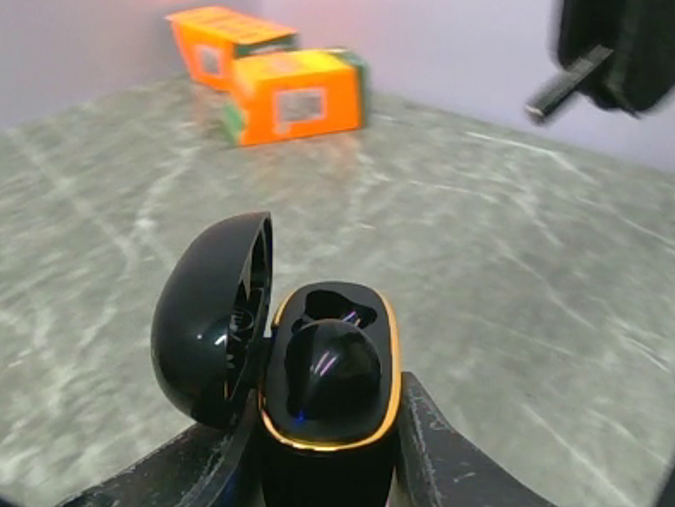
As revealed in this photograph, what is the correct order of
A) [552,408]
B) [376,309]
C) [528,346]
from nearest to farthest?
[376,309], [552,408], [528,346]

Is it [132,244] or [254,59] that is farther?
[254,59]

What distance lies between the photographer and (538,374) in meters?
0.410

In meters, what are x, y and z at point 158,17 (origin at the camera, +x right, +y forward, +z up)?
(-0.215, 0.840, 0.283)

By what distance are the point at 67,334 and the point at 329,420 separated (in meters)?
0.396

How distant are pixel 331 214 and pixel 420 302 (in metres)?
0.139

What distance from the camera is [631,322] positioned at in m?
0.451

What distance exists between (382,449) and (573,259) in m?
0.455

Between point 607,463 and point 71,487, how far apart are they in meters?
0.287

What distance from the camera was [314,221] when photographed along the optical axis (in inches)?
22.44

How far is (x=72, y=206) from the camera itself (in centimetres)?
59.6

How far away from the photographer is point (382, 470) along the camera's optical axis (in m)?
0.101

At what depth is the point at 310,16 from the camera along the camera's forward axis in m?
0.893

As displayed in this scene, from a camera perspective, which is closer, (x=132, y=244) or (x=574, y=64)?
(x=574, y=64)

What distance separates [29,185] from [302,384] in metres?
0.599

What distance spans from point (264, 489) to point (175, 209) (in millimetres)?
503

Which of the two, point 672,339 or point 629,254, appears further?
point 629,254

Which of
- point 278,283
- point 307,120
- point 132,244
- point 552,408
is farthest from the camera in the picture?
point 307,120

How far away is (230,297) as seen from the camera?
0.336ft

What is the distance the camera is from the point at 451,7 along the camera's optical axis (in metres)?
0.762

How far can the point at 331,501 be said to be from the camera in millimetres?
101

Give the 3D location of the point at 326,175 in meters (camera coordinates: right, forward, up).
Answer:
(-0.010, 0.640, 0.072)

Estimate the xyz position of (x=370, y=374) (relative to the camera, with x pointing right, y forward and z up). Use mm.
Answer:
(5, 104, -19)
